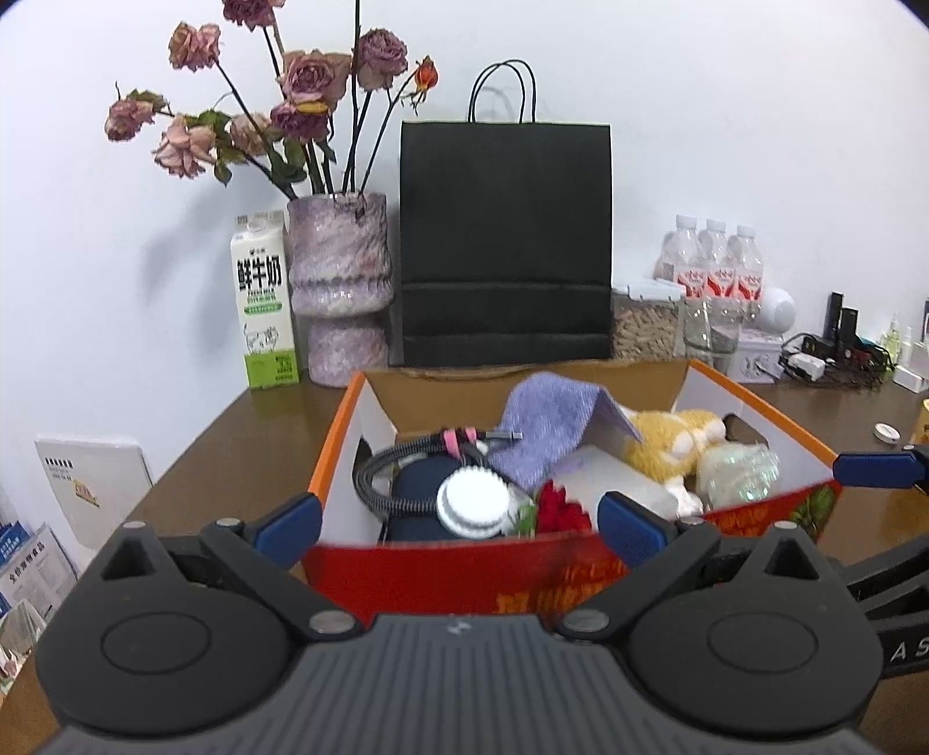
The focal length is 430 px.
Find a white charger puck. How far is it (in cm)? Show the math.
Location: (472, 502)
Opposite edges: (436, 495), (508, 509)
Span in the image = sqrt((508 - 436)**2 + (509 - 495)**2) = 73 px
True span ~ 4.0 cm
Distance from the camera = focal length * true span / span in the image = 430 * 4.0 / 73 = 23.6 cm
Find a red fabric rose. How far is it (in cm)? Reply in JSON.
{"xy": [559, 514], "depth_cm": 20.5}
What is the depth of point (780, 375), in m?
0.550
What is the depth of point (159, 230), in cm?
55.8
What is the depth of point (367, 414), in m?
0.342
